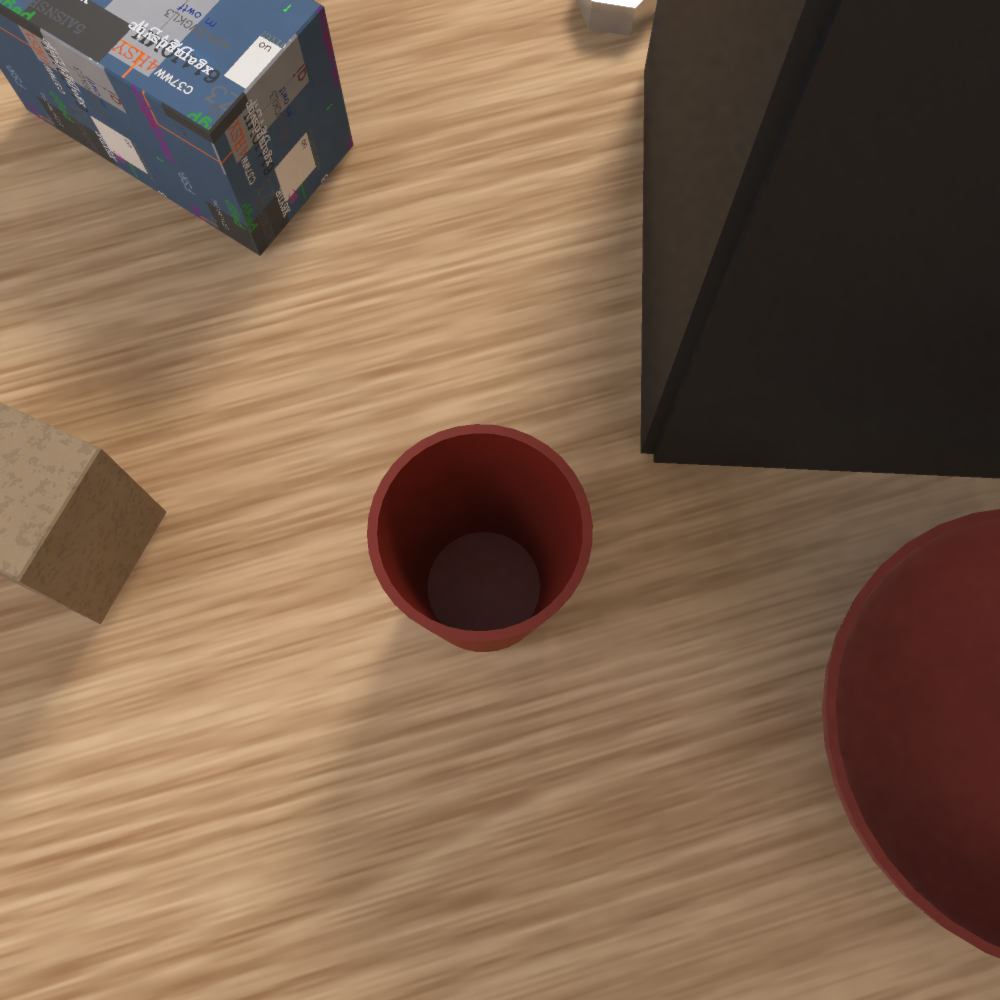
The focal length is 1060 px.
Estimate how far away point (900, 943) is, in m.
0.35
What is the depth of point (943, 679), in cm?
37.7
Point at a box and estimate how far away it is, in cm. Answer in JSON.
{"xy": [190, 98], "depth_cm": 36.0}
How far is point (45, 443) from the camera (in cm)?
33.3
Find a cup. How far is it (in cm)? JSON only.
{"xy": [480, 535], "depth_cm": 39.3}
